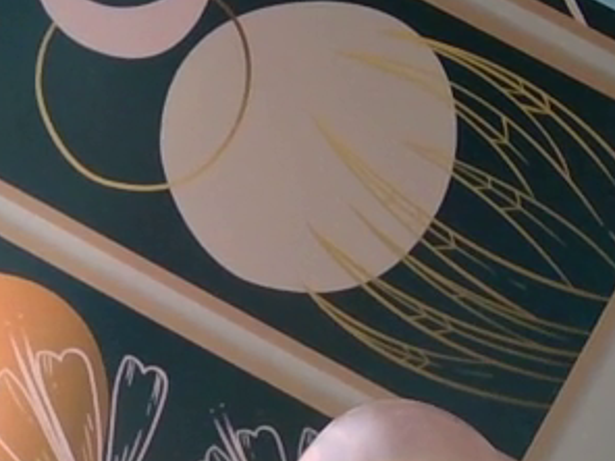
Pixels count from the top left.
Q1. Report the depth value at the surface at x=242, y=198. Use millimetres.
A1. The surface at x=242, y=198 sits 707 millimeters from the camera.

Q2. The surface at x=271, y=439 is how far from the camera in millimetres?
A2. The camera is separated from the surface at x=271, y=439 by 690 millimeters.

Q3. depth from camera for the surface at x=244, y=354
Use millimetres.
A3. Looking through the camera, the surface at x=244, y=354 is about 695 millimeters away.

